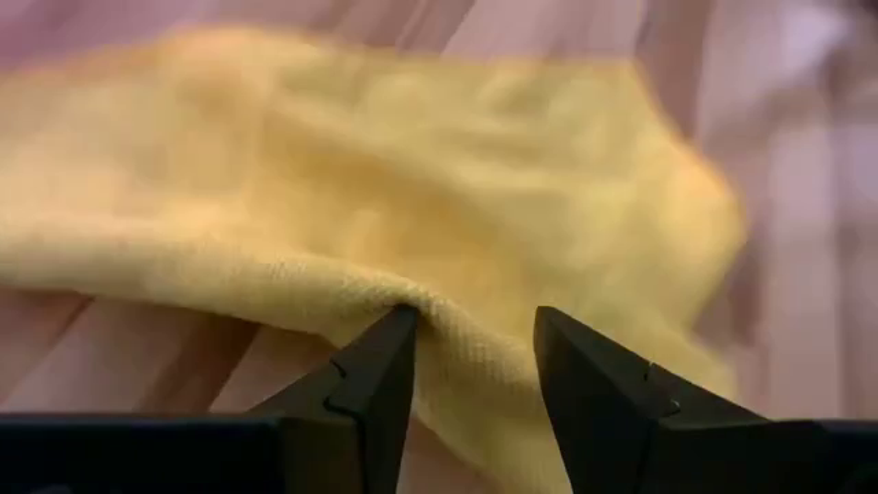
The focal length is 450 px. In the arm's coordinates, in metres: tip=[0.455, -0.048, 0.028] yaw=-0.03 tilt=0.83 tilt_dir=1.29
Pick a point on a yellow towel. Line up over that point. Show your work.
Yellow towel: at (291, 183)
Going straight down, the gripper lands at: (465, 342)
Gap right in the image ≈ -0.055 m
Gap up in the image ≈ 0.058 m
Image right, in the arm's axes = (cos(yaw), sin(yaw)) = (cos(-0.03), sin(-0.03)) = (1.000, -0.030)
Image up, in the arm's axes = (-sin(yaw), cos(yaw)) = (0.030, 1.000)
Move = gap right · image right + gap up · image up = -0.055 · (1.000, -0.030) + 0.058 · (0.030, 1.000) = (-0.053, 0.060) m
Goal = tip + move = (0.455, -0.048) + (-0.053, 0.060) = (0.402, 0.012) m
Length of the move = √((-0.053)² + 0.060²) = 0.080 m
Lined up to begin with (within 0.02 m)? 0.080 ≥ 0.02, so no
